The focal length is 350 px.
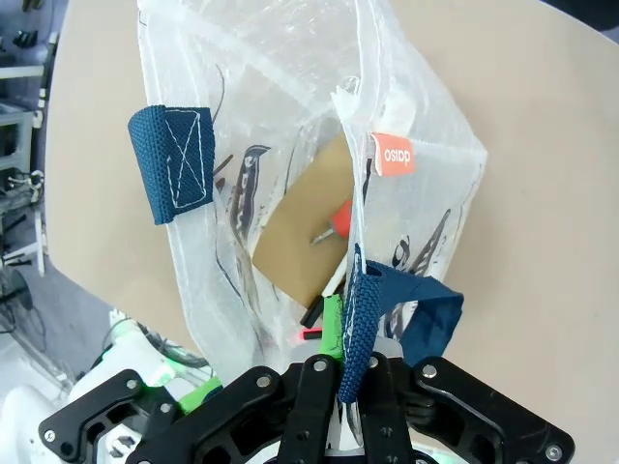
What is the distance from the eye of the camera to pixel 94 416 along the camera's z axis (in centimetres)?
10.6

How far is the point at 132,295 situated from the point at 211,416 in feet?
1.603

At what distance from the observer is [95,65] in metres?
0.418

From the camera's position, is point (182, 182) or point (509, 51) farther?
point (509, 51)

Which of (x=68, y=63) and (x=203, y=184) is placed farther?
(x=68, y=63)

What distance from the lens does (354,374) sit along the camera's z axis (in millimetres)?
99

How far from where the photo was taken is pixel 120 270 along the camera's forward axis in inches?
19.54

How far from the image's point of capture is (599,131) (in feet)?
0.917

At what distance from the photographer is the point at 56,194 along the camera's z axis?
501 millimetres

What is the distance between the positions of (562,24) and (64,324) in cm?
244.1

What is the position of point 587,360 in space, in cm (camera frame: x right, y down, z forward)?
(35.6, 15.9, 34.0)

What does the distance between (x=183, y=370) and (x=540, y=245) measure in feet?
2.341

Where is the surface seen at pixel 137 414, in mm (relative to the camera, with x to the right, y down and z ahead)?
(-80, 79, 131)

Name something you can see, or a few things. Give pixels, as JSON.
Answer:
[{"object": "orange label", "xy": [394, 156]}]

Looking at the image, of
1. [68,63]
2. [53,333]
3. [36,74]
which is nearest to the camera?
[68,63]

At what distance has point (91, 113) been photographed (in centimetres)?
43.9

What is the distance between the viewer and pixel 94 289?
1.737 feet
